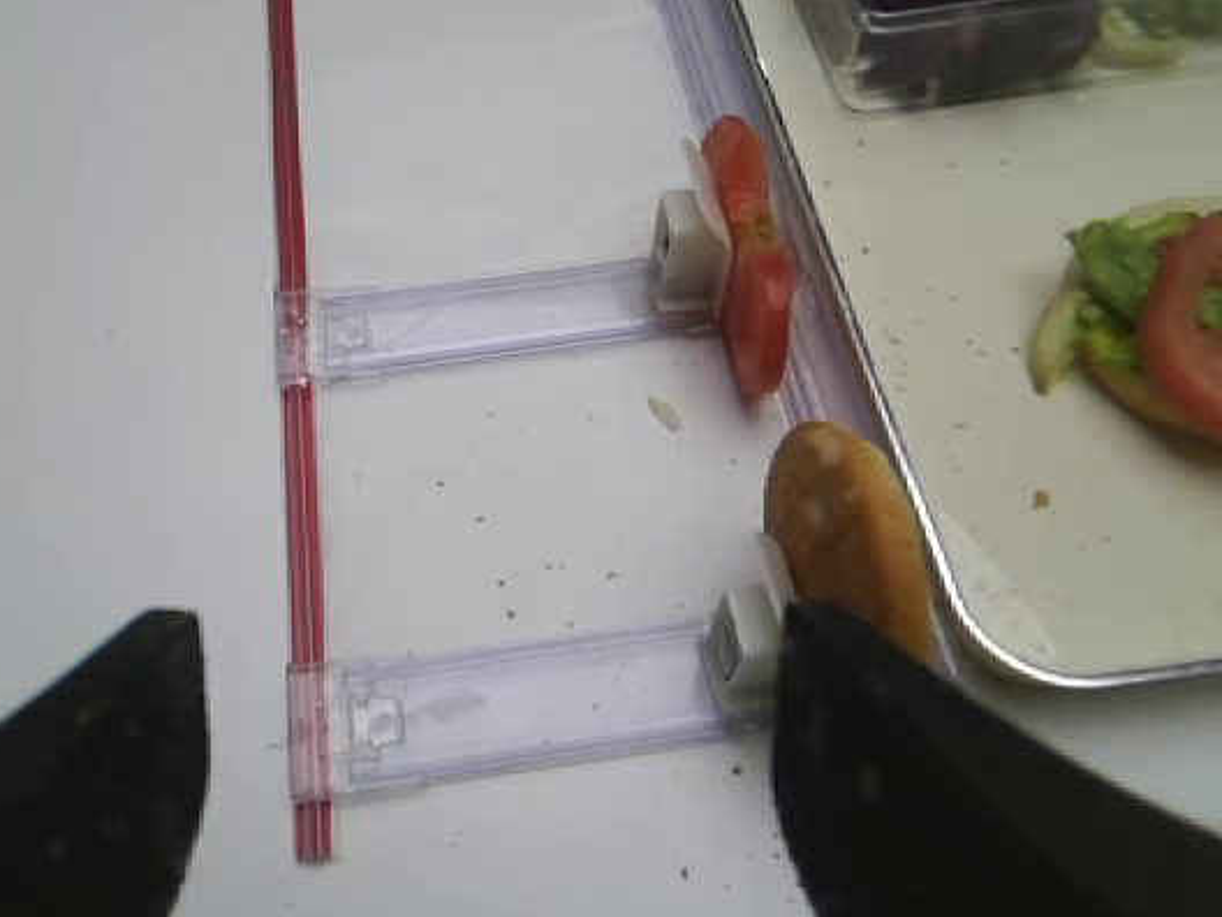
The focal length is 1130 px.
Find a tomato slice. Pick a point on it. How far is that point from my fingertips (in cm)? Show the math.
Where the fingertips would meet: at (493, 685), depth ≈ 12.1 cm
Tomato slice: at (1183, 350), depth ≈ 34.6 cm
Forward = object depth - fingertip depth = 34.6 - 12.1 = 22.5 cm
Right of the fingertips ≈ 21.1 cm
Down from the fingertips ≈ -5.0 cm
Straight-line distance = √(forward² + right² + down²) = √(22.5² + 21.1² + (-5.0)²) = 31.2 cm
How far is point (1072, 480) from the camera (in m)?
0.355
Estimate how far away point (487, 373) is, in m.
0.390
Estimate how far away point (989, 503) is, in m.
0.352
